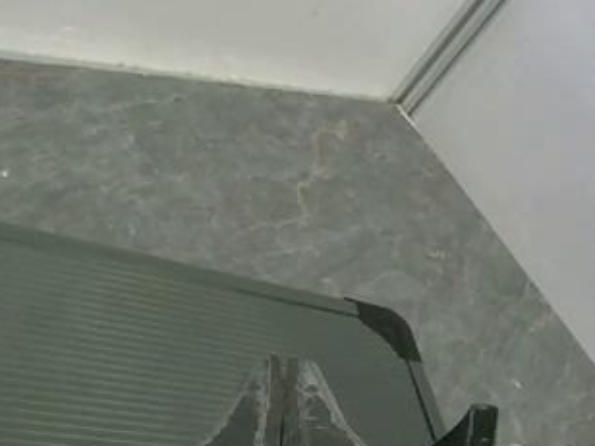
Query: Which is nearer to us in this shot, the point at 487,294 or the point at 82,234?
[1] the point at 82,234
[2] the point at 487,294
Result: [1]
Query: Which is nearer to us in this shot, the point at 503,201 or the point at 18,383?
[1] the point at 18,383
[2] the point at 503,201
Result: [1]
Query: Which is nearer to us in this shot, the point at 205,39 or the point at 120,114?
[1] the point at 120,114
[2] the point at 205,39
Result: [1]
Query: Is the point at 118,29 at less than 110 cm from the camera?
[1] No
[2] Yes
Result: [2]
